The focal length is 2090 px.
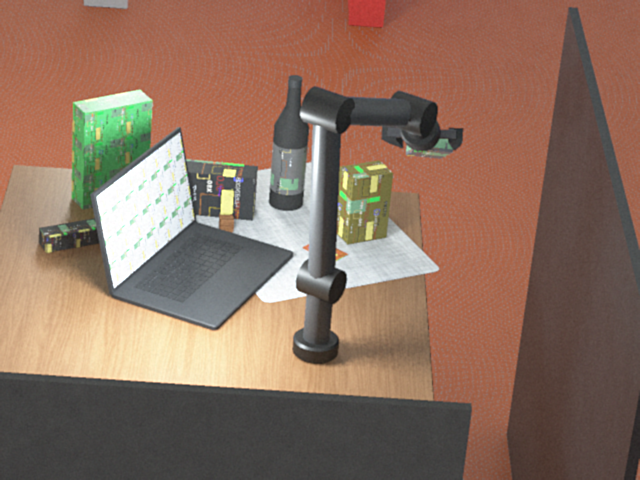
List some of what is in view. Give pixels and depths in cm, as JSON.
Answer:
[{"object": "block", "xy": [226, 222], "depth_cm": 441.4}]

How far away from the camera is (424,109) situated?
3835mm

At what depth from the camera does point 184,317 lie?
4.096m

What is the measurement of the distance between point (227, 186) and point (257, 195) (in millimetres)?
153

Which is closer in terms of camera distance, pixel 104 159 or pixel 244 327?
pixel 244 327

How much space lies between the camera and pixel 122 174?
415.4 cm

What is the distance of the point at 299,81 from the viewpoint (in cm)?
440.6

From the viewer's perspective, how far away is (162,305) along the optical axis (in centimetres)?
412.6

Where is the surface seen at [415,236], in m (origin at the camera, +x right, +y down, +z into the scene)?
(0.205, -0.008, 4.475)

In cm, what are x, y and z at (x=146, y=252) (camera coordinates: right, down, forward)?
(-35.4, 2.5, 425.6)

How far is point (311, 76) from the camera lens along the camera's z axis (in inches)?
262.26

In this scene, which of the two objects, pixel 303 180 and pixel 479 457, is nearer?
pixel 303 180

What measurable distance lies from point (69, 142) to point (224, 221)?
5.967 ft

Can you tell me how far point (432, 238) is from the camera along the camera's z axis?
19.005ft

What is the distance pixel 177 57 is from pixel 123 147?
7.535 feet

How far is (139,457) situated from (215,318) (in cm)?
72.4

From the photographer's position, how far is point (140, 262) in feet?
13.903

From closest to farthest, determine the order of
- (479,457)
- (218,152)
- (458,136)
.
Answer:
(458,136)
(479,457)
(218,152)
